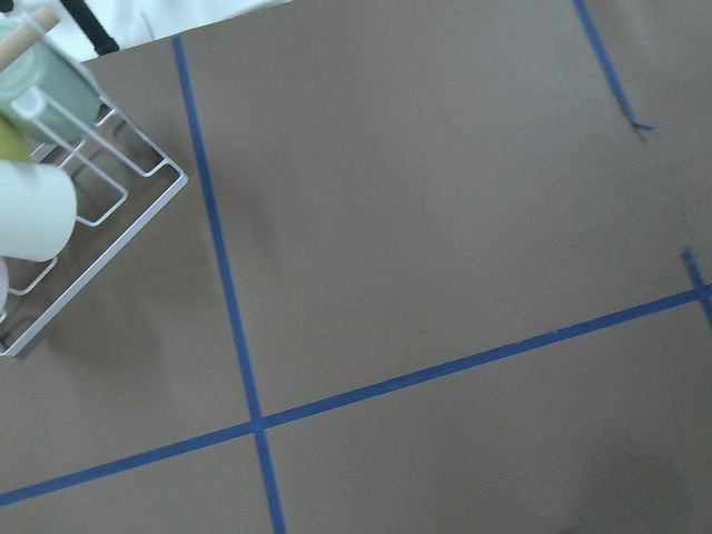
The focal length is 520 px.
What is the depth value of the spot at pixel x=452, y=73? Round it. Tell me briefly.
51 centimetres or so.

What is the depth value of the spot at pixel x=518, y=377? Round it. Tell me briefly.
44 centimetres or so.

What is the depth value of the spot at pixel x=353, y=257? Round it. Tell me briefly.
47 centimetres or so.

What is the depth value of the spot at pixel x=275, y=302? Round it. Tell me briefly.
47 centimetres or so.

